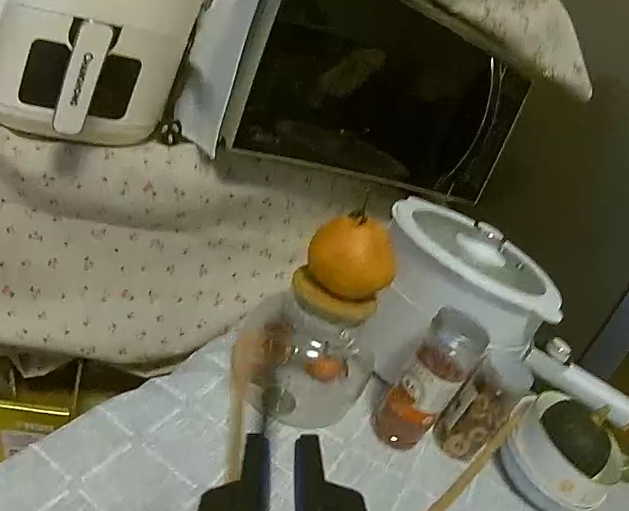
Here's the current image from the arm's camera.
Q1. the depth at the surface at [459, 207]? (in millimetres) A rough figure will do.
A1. 989 millimetres

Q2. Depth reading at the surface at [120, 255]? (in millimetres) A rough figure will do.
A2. 554 millimetres

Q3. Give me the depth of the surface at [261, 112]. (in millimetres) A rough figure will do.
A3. 503 millimetres

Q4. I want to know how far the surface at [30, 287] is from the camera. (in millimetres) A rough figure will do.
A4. 491 millimetres

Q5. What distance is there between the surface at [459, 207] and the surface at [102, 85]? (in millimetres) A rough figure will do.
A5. 766 millimetres

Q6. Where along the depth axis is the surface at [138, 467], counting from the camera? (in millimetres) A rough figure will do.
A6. 320 millimetres

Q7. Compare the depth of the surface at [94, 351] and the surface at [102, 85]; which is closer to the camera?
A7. The surface at [102, 85]

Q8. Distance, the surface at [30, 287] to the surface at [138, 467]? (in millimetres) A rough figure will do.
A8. 297 millimetres

